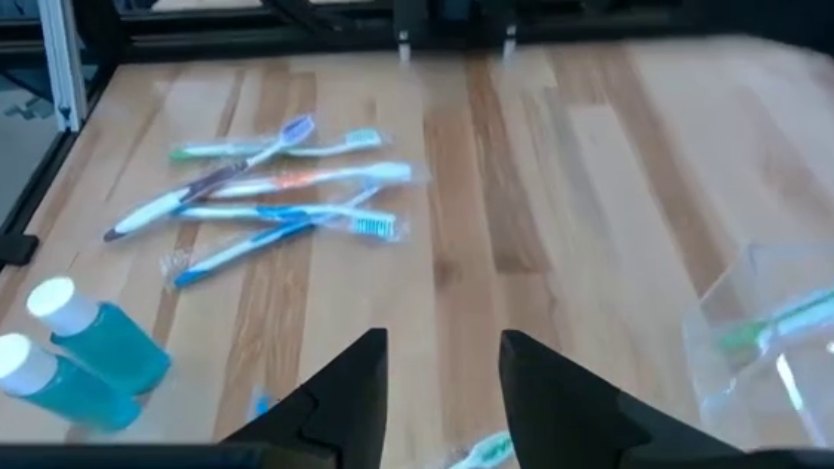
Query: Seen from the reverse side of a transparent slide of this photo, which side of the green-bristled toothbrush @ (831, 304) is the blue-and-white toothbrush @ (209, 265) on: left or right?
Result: right
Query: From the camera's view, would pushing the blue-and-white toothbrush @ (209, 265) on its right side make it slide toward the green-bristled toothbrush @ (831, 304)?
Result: no
